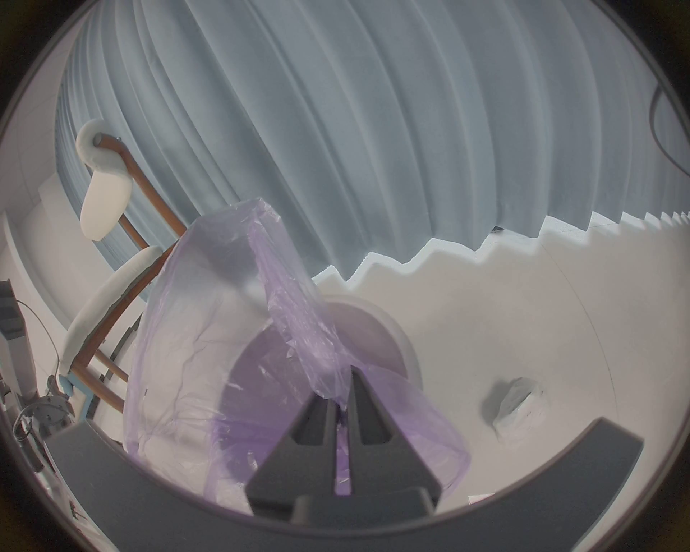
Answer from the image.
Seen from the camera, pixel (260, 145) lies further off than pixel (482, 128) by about 16 centimeters.
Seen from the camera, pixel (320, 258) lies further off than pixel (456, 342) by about 32 centimeters.
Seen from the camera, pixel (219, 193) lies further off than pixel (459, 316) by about 16 centimeters.
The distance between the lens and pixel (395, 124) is 33 centimeters.
